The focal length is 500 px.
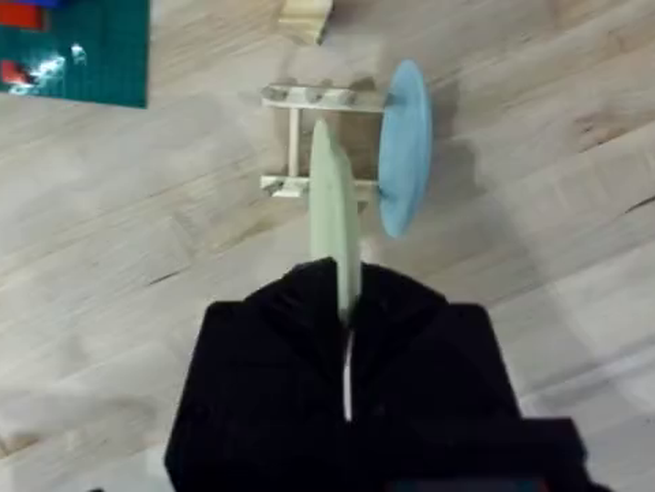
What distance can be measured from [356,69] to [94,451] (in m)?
0.41

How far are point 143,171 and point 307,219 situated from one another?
0.451 feet

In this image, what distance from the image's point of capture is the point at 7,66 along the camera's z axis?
1.272ft

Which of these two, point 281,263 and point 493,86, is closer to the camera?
point 493,86

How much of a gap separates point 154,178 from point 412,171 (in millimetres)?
224

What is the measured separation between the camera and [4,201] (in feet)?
1.37

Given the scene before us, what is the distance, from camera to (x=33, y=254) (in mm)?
427

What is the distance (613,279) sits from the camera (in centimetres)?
40.7

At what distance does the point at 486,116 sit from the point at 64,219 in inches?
13.84

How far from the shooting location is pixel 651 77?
0.37m

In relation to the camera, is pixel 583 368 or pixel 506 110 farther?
pixel 583 368

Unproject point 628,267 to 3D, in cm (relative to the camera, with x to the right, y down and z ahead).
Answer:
(24.8, 1.7, 40.4)

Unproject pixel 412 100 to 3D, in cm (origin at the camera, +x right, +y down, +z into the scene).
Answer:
(5.0, -8.6, 29.3)

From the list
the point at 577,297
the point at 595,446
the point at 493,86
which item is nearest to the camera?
the point at 493,86

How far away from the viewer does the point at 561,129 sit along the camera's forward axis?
384 mm

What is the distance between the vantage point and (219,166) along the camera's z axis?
40.3 centimetres

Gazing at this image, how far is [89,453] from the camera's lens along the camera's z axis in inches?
18.30

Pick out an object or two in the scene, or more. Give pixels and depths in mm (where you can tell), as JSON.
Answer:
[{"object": "cream plate", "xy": [336, 217]}, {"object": "dish rack", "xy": [314, 137]}, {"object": "paler sky-blue plate", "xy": [403, 144], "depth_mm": 318}]
